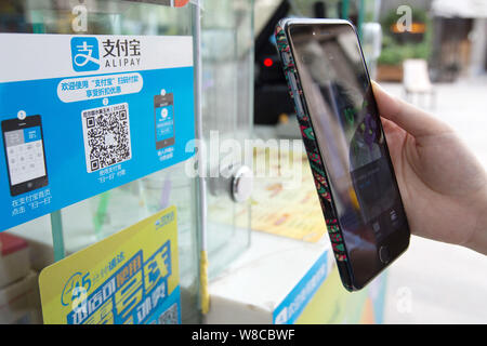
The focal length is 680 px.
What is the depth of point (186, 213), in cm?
40.9
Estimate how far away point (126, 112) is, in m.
0.32
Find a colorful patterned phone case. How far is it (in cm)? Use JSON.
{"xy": [314, 158], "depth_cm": 32.8}
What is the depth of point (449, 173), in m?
0.41
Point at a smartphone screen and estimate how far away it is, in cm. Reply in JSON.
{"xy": [351, 146], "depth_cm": 35.7}
